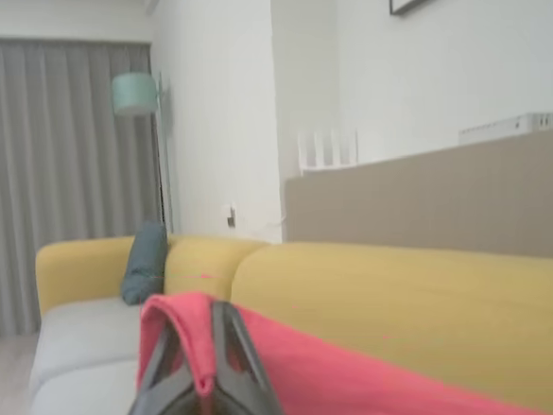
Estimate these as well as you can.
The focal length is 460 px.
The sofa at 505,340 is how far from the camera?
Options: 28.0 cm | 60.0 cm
60.0 cm
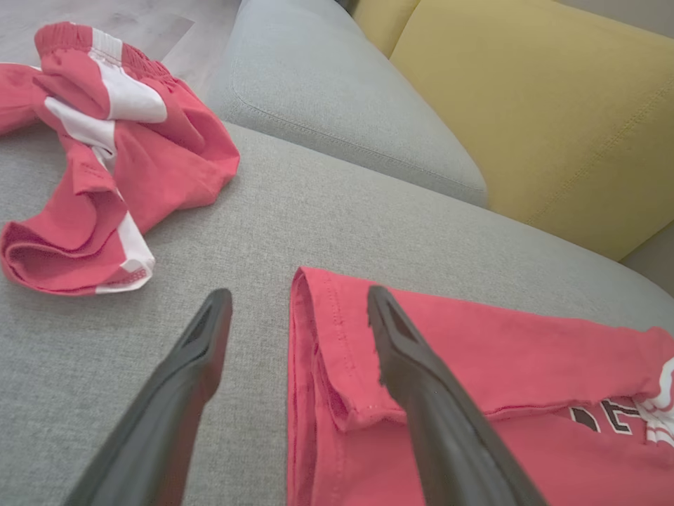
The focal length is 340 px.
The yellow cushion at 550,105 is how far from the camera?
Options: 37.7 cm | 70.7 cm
70.7 cm
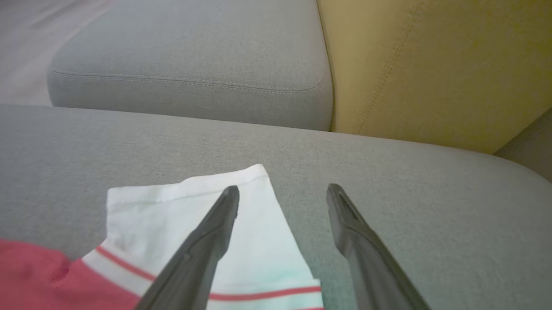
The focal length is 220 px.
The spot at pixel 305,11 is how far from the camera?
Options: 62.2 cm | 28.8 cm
62.2 cm
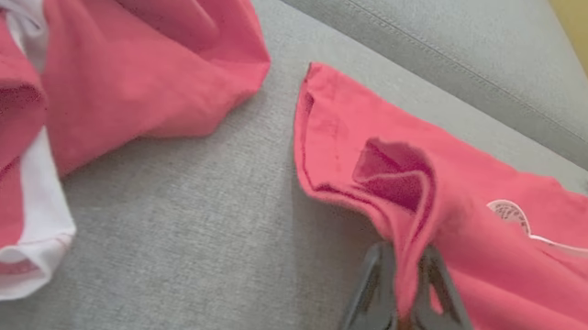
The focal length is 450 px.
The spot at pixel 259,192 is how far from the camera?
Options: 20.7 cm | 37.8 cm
20.7 cm
